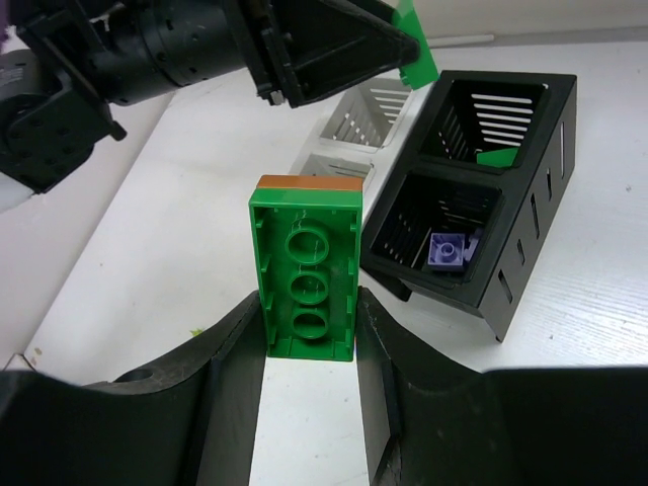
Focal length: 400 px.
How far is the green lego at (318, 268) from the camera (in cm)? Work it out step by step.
Actual span ≈ 3.2 cm
Edge pixels: (256, 265), (358, 271)
Span in pixels = √((358 - 256)² + (271 - 265)²) = 102 px
Depth = focal length × actual span / span in pixels = 400 × 3.2 / 102 = 12.5 cm
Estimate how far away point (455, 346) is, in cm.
38.1
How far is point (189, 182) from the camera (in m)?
0.70
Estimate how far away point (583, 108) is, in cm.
40.8
